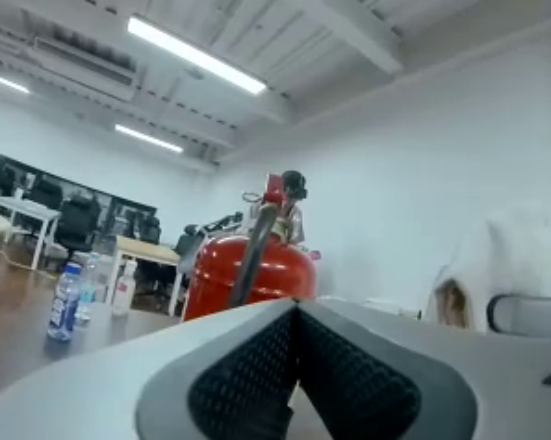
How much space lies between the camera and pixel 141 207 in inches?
197.61

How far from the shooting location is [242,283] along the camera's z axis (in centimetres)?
22.9

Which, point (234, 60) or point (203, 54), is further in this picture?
point (234, 60)

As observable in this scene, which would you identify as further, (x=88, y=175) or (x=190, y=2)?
(x=88, y=175)

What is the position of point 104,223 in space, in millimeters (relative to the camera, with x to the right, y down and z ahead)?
(-3076, 158, 4774)

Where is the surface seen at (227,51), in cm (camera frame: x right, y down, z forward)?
(-56.7, -182.3, 269.5)

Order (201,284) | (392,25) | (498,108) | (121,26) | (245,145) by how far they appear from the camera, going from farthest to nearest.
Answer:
(245,145) → (121,26) → (392,25) → (498,108) → (201,284)

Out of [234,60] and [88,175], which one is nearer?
[234,60]

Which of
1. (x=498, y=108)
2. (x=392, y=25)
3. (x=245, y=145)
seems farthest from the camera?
(x=245, y=145)

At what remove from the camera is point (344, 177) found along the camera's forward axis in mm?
2554

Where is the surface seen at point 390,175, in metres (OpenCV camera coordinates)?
(0.924, -0.339, 2.113)

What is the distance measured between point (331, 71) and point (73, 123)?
14.726 ft

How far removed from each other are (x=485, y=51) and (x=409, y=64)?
63.6 centimetres

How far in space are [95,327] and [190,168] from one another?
476.2 centimetres

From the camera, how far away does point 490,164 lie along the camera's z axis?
1455 mm

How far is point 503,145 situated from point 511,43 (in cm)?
76.1

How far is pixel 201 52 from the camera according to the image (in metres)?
1.883

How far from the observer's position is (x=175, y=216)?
528.4 cm

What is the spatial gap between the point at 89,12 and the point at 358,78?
2.929 metres

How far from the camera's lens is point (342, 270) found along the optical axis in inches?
94.71

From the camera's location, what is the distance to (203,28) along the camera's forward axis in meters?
2.347

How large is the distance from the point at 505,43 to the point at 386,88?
105.7 cm

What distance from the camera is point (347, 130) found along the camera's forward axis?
8.508 ft
